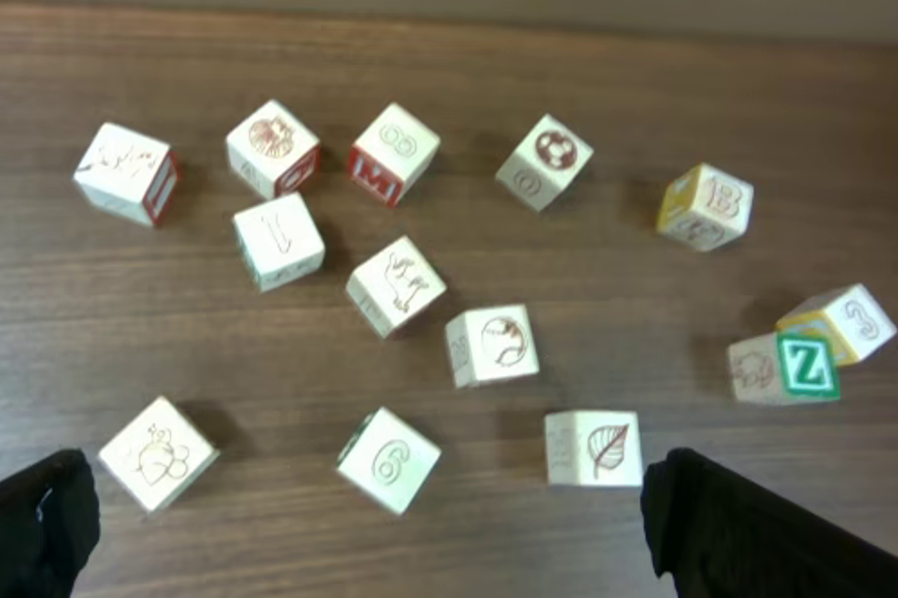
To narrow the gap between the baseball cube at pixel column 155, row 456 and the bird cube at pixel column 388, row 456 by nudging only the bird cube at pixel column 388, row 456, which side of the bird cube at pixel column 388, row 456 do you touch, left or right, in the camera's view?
right
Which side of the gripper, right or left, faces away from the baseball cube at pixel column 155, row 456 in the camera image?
right
